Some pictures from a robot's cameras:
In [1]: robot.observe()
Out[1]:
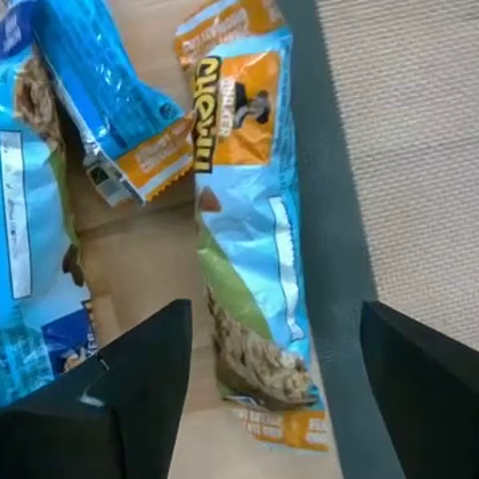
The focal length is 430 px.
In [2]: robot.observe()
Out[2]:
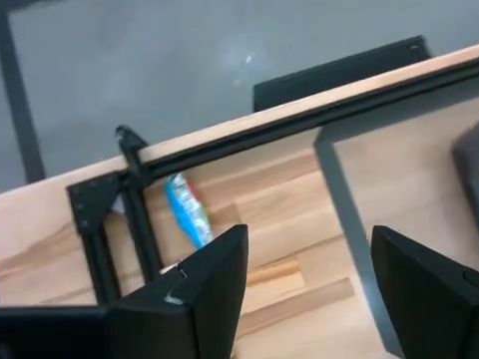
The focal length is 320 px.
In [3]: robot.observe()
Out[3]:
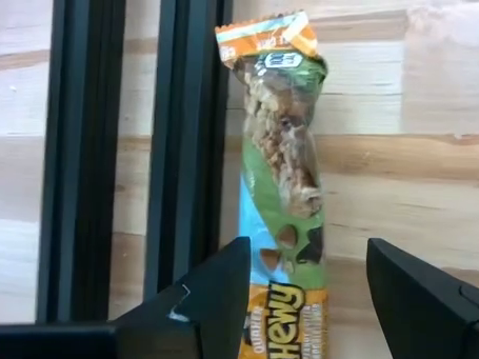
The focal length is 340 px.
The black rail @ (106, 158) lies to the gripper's left.
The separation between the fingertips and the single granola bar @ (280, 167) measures 28 millimetres.
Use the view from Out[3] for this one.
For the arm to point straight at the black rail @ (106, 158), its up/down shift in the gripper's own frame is 19 millimetres up.
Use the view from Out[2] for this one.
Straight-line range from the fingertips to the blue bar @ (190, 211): 284 millimetres.
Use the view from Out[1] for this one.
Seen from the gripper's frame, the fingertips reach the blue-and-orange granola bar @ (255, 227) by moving 5 millimetres to the left, 17 millimetres up and 22 millimetres forward.
